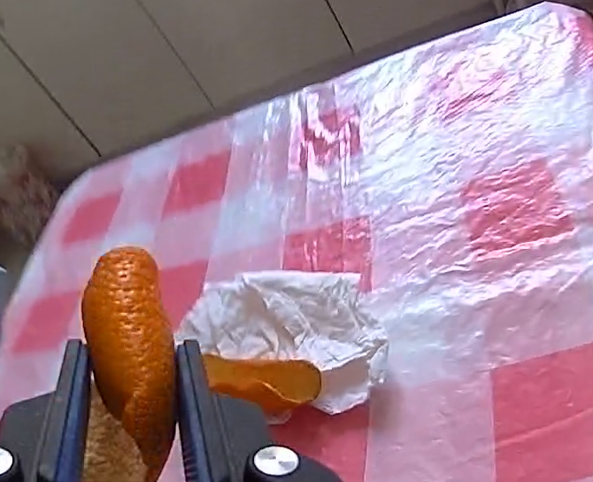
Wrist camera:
Query: The spot at <245, 354> or the spot at <325, 72>, which one's closer?
Result: The spot at <245, 354>, I think.
Query: Distance from camera to the spot at <88, 61>: does it exceed 200 centimeters?
Result: nope
Query: Between the spot at <13, 215> and the spot at <42, 475>, which is nearer the lens?
Result: Pretty sure it's the spot at <42, 475>.
Query: Which one is less deep in the scene, the spot at <545, 251> or the spot at <40, 45>?
Result: the spot at <545, 251>
